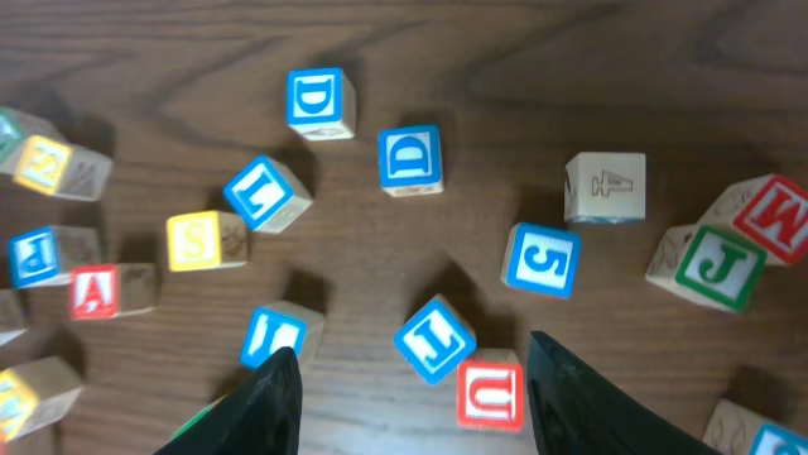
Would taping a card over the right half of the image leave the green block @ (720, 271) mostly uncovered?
no
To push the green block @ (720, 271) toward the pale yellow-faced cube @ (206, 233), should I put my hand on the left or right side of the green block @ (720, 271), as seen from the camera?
right
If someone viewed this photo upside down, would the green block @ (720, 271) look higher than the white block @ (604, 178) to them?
yes
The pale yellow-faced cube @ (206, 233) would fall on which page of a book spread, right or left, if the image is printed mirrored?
right
